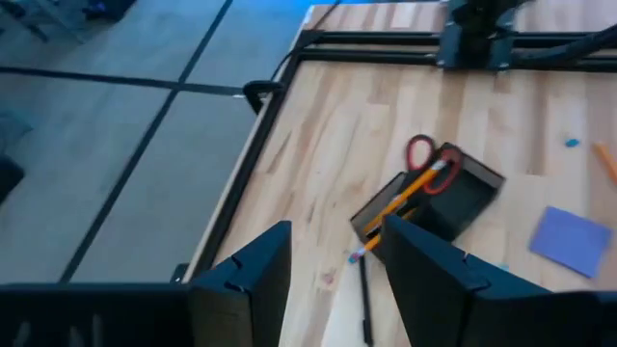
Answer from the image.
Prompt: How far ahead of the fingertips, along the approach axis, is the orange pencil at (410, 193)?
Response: approx. 26.8 centimeters

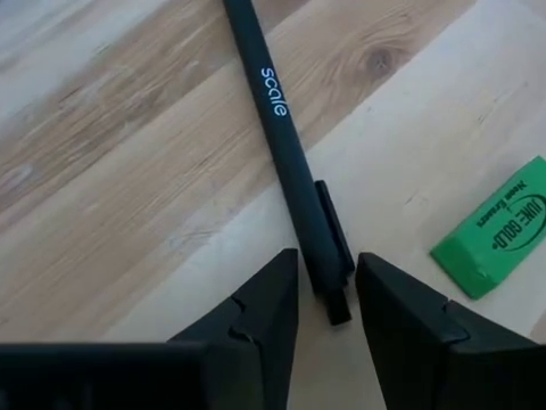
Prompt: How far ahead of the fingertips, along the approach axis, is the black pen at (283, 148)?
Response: approx. 1.9 centimeters

